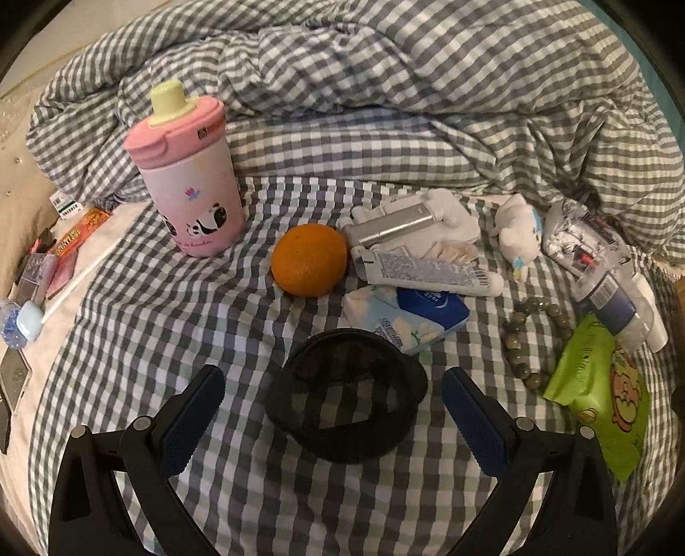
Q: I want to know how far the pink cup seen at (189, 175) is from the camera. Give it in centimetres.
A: around 16.2 centimetres
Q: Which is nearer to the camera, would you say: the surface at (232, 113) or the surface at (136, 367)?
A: the surface at (136, 367)
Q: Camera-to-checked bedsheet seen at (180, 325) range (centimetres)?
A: around 17.5 centimetres
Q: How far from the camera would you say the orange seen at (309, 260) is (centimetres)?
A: around 17.3 centimetres
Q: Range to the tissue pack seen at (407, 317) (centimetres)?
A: around 15.6 centimetres
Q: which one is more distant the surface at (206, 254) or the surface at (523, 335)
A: the surface at (206, 254)
